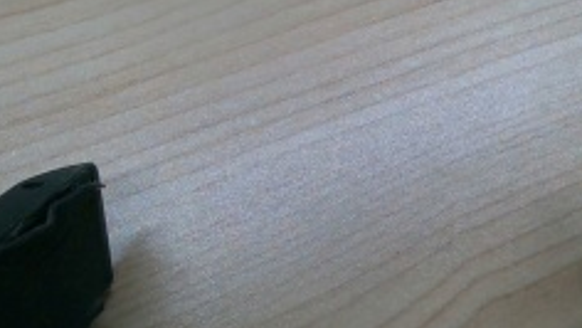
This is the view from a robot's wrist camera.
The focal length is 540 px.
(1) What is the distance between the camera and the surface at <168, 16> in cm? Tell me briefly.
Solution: From the lens, the surface at <168, 16> is about 12.5 cm away.
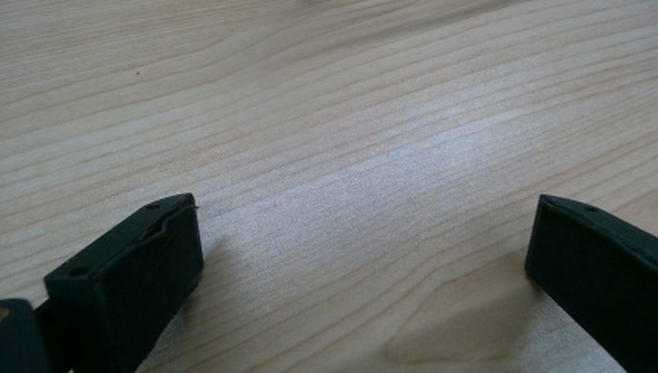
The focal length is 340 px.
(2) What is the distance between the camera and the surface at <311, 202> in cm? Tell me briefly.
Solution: From the lens, the surface at <311, 202> is about 10.6 cm away.
